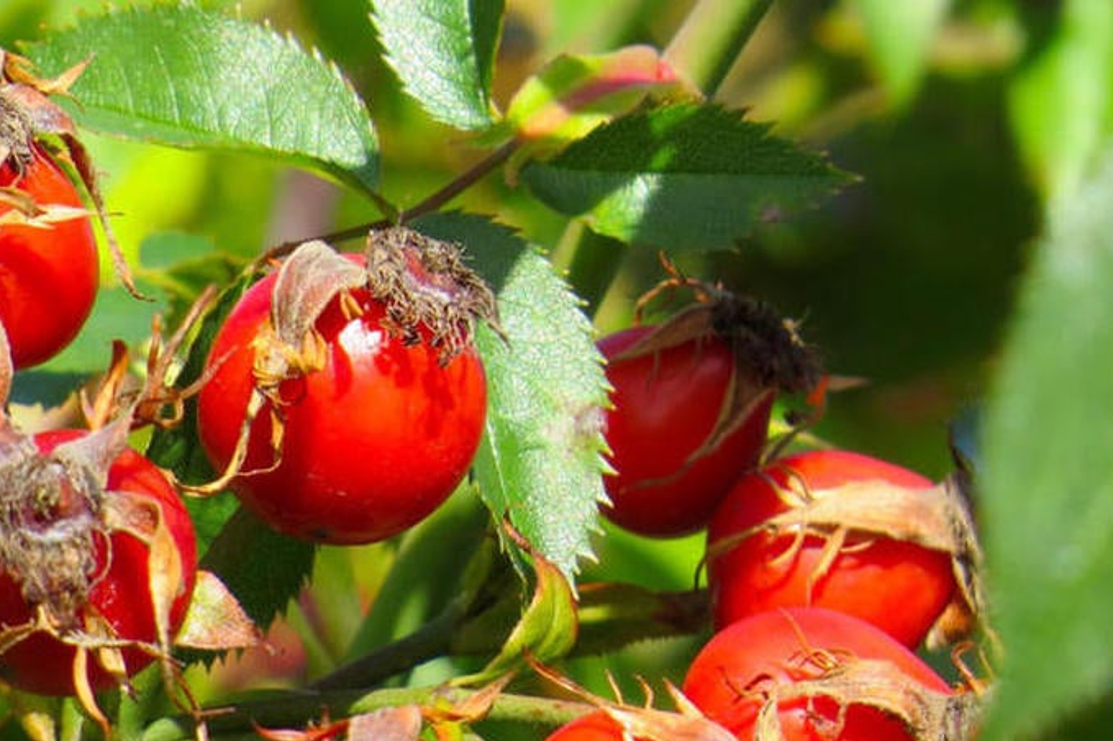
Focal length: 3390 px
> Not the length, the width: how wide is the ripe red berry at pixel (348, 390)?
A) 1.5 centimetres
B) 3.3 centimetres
A
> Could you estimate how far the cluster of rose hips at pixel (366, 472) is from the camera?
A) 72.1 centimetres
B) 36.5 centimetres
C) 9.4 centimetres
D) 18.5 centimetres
D
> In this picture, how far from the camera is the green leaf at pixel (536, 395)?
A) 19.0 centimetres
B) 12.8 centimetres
A
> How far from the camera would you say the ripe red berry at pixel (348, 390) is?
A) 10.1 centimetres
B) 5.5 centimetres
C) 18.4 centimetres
C
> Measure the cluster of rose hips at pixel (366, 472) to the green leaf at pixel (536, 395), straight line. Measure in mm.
12 millimetres.
